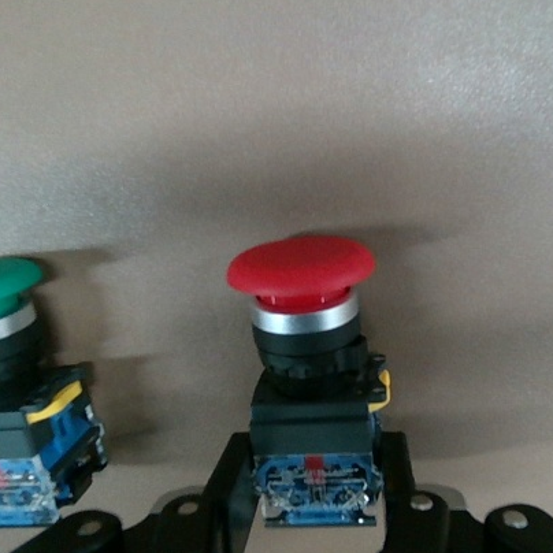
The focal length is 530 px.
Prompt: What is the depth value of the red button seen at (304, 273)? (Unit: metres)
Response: 0.135 metres.

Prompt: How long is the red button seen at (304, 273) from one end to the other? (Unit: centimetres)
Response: 3.8 centimetres.

